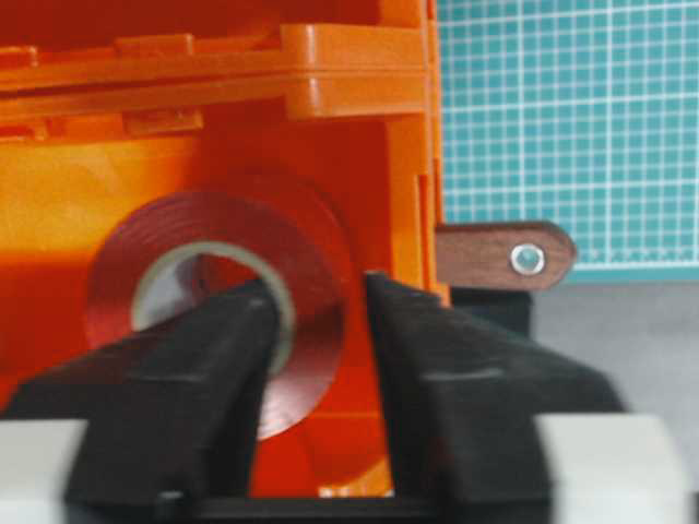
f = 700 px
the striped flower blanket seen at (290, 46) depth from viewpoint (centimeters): Not in the image
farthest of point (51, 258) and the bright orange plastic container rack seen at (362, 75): point (51, 258)
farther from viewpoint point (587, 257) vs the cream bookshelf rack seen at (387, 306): Not in frame
